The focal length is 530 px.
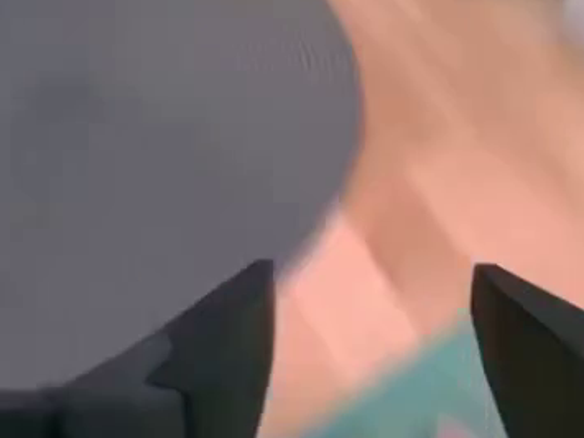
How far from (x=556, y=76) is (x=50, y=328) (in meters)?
0.36

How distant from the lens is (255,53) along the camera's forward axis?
1.169 feet

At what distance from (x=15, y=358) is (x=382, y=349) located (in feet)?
0.56

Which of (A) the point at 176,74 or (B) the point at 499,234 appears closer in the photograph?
(B) the point at 499,234

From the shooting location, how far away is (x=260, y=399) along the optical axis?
0.306ft

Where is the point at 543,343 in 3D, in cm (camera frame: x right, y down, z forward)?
(3.6, 1.8, 7.4)

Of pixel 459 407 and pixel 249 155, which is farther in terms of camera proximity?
pixel 249 155

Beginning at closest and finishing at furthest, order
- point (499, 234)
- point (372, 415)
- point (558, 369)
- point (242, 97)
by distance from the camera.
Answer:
point (558, 369)
point (372, 415)
point (499, 234)
point (242, 97)

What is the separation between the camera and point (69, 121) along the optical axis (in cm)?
31.9

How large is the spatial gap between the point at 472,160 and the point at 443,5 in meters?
0.14

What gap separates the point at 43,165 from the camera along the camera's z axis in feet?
0.99

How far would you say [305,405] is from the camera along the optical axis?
0.819 feet

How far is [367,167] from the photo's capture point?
1.044ft

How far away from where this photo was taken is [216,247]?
0.937 ft

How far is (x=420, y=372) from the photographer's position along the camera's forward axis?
0.26 m

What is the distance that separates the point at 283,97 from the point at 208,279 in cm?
13.0

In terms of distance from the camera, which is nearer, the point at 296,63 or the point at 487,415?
the point at 487,415

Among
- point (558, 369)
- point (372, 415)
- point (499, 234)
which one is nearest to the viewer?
point (558, 369)

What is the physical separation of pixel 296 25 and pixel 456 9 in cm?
12.6

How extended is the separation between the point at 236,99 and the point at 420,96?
0.398ft

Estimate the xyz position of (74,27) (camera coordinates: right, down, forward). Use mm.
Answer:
(-142, -126, 356)

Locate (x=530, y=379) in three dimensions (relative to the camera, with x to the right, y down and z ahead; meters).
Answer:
(0.036, 0.024, 0.079)

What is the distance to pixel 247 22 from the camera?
1.217ft
